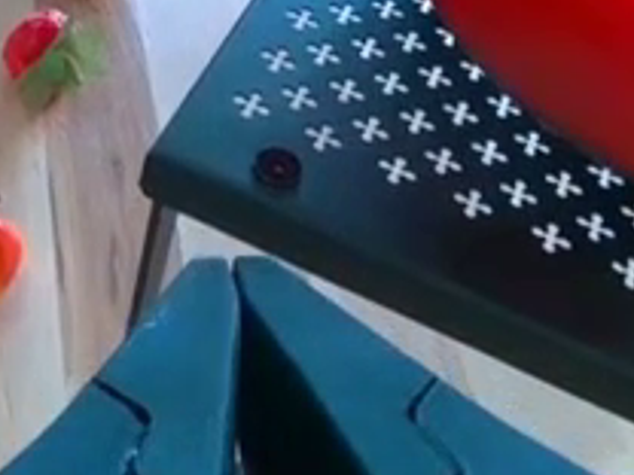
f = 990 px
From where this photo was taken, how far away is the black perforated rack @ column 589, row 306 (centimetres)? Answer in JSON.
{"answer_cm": 19.6}
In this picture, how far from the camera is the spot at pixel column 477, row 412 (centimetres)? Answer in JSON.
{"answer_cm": 7.4}
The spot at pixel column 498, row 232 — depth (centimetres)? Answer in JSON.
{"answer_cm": 20.0}
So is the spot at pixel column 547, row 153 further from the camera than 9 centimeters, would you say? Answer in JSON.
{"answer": true}
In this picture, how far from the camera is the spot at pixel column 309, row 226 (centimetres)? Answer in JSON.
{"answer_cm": 18.8}
